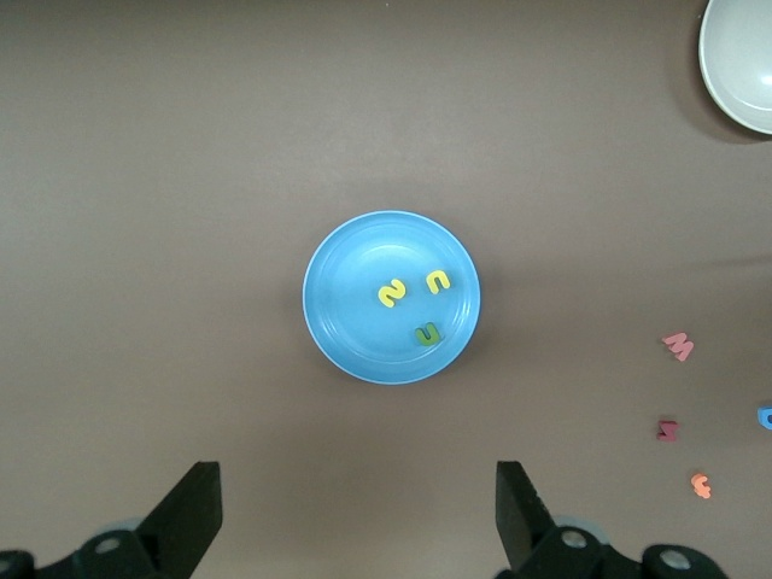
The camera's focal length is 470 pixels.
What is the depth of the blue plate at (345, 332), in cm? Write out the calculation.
Actual size ≈ 19.8 cm
Opposite edges: (303, 297), (480, 297)
Apparent size = 480 - 303 = 177 px
Depth = focal length × actual size / apparent size = 470 × 19.8 / 177 = 52.6 cm
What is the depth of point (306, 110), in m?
0.509
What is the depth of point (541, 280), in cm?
53.9
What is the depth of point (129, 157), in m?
0.520
